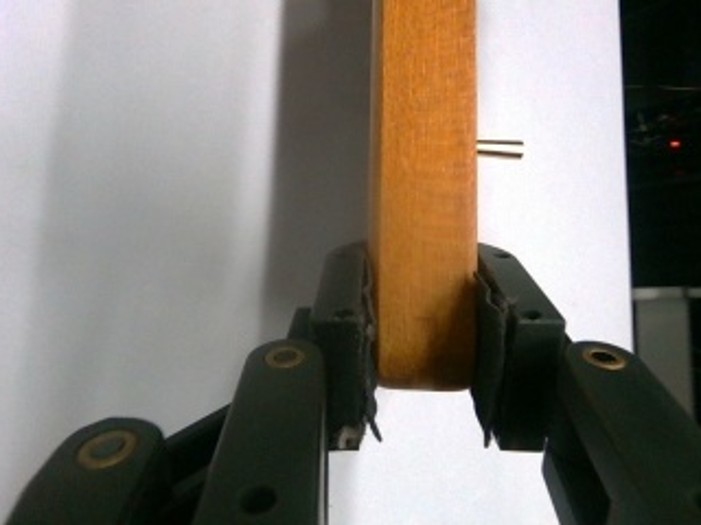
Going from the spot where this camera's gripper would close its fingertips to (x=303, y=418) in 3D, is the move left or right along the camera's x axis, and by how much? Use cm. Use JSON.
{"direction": "left", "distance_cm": 1.9}

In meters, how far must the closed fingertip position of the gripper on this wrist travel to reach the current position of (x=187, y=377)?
0.080

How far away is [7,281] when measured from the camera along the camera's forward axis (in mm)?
122

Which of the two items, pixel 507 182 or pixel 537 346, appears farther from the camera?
pixel 507 182

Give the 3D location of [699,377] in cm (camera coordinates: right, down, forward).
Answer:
(120.9, 39.8, 158.7)

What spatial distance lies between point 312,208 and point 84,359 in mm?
93

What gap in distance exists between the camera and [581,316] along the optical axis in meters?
0.353

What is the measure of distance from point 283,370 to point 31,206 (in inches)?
3.86

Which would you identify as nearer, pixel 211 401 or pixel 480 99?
pixel 211 401

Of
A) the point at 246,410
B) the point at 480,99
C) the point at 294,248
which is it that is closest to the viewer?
the point at 246,410

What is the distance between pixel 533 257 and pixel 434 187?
242 millimetres

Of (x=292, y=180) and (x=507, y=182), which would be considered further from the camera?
(x=507, y=182)

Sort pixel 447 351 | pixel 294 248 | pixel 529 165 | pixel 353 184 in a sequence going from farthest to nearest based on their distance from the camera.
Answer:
pixel 529 165 > pixel 353 184 > pixel 294 248 > pixel 447 351

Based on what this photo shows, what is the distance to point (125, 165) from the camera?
0.469ft

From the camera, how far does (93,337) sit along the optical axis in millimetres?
134

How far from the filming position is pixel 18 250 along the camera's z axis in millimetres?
124

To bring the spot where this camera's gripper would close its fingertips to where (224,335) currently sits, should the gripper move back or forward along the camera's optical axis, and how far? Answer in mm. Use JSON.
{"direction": "forward", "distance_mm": 48}

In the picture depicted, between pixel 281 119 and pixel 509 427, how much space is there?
0.468ft

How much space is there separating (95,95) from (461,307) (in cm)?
12.0

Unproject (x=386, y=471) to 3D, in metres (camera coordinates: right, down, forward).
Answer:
(0.016, 0.090, 0.205)

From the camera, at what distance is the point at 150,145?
0.148 m

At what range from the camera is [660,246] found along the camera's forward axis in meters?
1.681

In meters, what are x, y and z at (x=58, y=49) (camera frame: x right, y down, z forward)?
(-0.080, -0.059, 0.133)

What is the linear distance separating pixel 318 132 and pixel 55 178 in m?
0.096

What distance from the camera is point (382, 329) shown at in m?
0.089

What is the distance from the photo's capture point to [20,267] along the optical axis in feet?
0.407

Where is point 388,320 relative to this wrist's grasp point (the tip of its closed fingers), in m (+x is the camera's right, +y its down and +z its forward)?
(-0.006, 0.004, -0.024)
